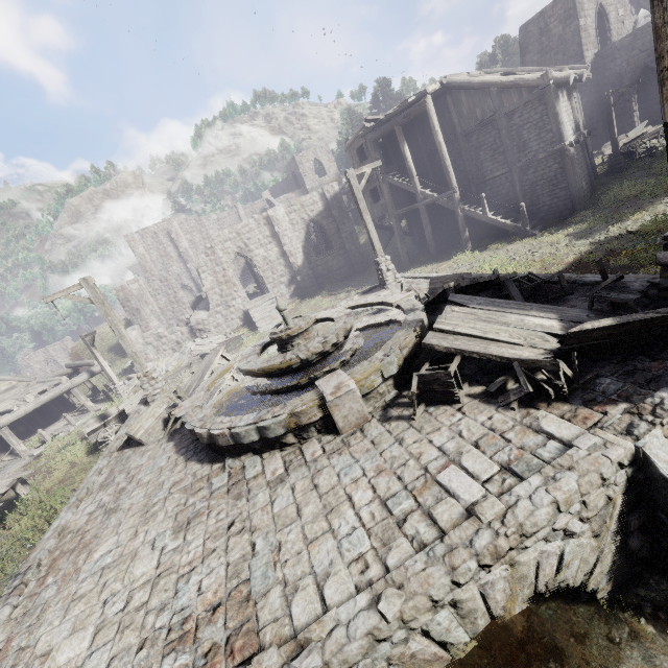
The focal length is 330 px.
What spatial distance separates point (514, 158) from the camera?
1866cm

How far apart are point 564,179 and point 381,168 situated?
10.6m

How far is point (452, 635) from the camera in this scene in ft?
9.77

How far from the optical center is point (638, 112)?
80.1 feet

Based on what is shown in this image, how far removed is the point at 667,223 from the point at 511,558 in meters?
15.0

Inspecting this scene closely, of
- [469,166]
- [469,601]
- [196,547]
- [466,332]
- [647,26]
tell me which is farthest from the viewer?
[647,26]

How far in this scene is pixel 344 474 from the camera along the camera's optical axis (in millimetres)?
4668

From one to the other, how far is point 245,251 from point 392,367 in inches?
930

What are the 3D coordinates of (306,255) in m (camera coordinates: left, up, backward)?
(2.34, 6.66, -28.23)

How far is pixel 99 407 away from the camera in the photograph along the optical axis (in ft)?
70.1

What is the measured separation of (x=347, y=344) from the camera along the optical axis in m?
8.01

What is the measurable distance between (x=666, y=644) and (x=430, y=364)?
4.06 metres

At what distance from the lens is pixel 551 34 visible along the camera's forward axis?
83.0 feet

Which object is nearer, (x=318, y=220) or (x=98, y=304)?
(x=98, y=304)

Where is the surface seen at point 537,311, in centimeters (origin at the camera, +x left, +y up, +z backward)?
(-336, 37, -553)

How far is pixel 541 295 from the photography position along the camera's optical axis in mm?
7129

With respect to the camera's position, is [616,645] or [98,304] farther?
[98,304]

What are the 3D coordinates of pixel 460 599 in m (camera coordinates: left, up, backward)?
(-1.11, -2.33, -2.93)

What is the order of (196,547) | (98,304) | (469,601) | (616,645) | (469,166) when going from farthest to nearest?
(469,166) > (98,304) > (196,547) > (616,645) > (469,601)

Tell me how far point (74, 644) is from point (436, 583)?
423cm

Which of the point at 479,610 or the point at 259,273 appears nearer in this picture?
the point at 479,610

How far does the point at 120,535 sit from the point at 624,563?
22.7 feet

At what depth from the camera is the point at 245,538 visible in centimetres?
432
